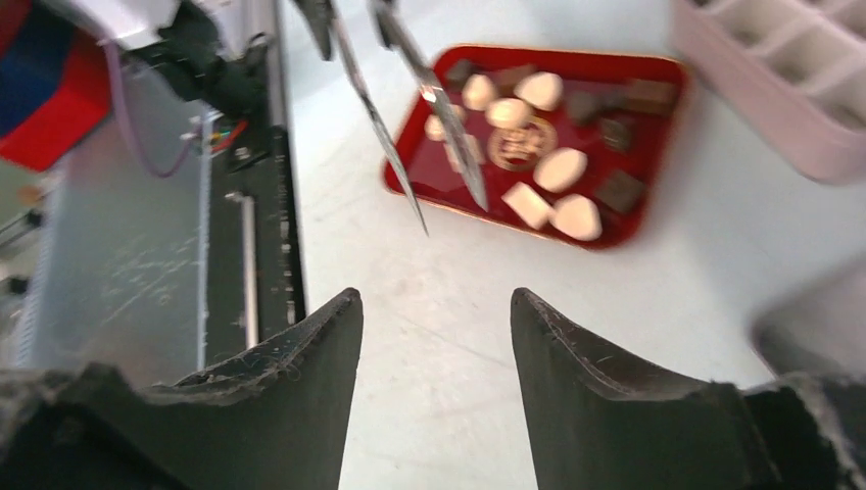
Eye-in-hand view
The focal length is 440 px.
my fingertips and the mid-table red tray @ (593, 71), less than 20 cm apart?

No.

